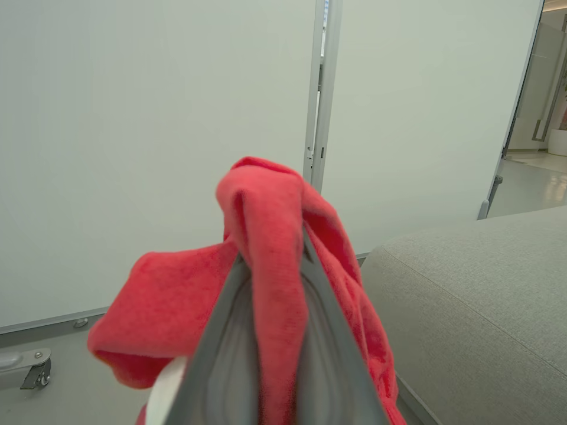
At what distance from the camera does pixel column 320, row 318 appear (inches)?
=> Relative to the camera, pixel column 320, row 318 sits at a depth of 2.6 in.
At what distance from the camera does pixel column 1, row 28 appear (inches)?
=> Relative to the camera, pixel column 1, row 28 sits at a depth of 18.7 in.
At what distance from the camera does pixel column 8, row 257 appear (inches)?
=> Relative to the camera, pixel column 8, row 257 sits at a depth of 24.2 in.
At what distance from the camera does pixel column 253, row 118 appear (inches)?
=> Relative to the camera, pixel column 253, row 118 sits at a depth of 30.5 in.
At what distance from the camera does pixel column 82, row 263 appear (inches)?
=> Relative to the camera, pixel column 82, row 263 sits at a depth of 27.6 in.
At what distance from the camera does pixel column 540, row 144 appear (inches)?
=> Relative to the camera, pixel column 540, row 144 sits at a depth of 172.9 in.
